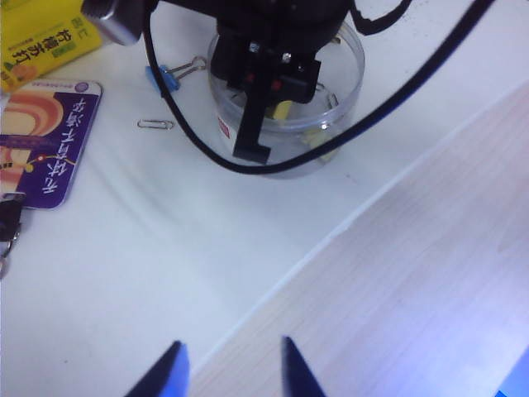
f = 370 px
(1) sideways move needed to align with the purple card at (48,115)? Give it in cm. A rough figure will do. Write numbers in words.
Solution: left: sixteen centimetres
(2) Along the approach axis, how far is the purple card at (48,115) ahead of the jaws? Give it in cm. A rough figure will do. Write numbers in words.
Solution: twenty-two centimetres
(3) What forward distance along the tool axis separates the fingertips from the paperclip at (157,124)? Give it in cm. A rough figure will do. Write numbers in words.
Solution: twenty-two centimetres
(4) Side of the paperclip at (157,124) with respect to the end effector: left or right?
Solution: left
